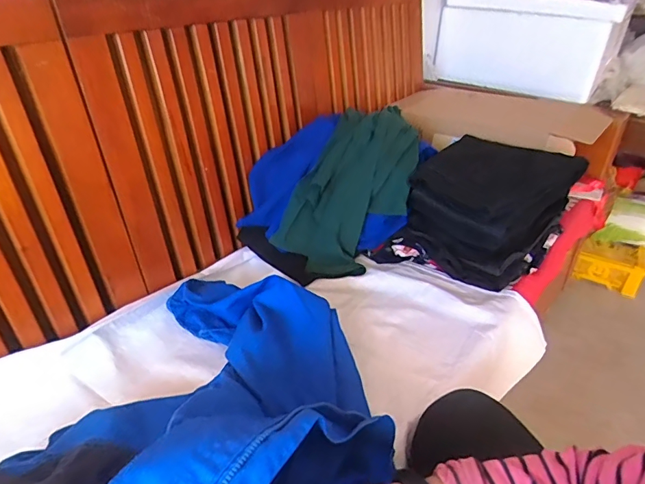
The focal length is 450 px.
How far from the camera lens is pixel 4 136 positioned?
561mm

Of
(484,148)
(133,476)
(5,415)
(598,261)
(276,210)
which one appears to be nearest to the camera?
(133,476)

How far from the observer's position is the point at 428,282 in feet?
2.634

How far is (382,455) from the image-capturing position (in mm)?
477

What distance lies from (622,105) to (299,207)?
1.107m

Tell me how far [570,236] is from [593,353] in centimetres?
31.0

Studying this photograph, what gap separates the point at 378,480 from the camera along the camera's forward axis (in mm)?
471

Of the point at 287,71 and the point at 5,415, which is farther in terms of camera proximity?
the point at 287,71

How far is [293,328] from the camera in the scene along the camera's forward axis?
2.035 feet

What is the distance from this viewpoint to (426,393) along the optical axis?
58.2cm

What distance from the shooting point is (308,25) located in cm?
91.7

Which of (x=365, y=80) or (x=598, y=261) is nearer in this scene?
(x=365, y=80)

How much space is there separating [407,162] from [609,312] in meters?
0.884

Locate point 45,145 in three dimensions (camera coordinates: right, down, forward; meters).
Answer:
(-0.365, -0.127, 0.596)

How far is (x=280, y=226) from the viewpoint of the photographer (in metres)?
0.826

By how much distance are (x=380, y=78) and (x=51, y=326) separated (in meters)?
0.929

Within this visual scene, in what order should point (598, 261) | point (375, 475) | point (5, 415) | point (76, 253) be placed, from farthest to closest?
point (598, 261)
point (76, 253)
point (5, 415)
point (375, 475)

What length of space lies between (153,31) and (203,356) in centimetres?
48.9

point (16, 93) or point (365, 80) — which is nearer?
point (16, 93)

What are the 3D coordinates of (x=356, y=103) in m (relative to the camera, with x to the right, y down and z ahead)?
(0.085, -0.340, 1.113)

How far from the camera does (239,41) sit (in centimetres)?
80.1

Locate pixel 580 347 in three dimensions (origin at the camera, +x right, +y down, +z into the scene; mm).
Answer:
(656, 267, 1146)

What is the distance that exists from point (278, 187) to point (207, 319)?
277 millimetres
